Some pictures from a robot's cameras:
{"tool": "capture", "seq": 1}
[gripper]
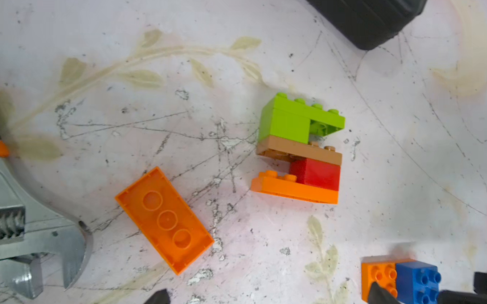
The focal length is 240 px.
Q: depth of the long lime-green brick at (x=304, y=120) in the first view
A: roughly 18.5 cm
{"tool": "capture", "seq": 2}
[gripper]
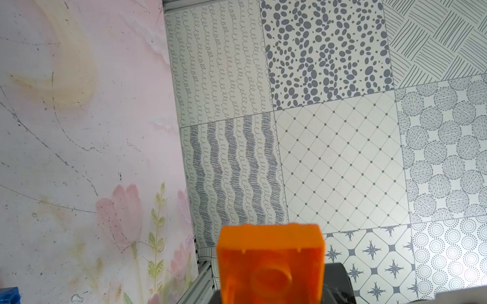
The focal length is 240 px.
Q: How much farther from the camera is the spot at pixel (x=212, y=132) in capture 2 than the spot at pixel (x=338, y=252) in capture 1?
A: 54.6 cm
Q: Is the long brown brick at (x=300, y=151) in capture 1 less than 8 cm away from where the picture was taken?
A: no
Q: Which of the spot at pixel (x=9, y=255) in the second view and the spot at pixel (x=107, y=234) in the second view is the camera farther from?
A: the spot at pixel (x=107, y=234) in the second view
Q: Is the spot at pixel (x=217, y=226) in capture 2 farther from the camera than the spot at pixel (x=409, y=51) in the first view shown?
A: yes
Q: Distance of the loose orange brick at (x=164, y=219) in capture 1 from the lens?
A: roughly 17.1 cm
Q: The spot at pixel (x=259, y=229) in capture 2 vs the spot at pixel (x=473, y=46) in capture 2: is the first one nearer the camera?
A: yes
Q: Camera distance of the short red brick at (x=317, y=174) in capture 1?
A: roughly 18.1 cm
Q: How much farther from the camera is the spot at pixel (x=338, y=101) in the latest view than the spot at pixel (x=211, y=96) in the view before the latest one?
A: 47.0 cm
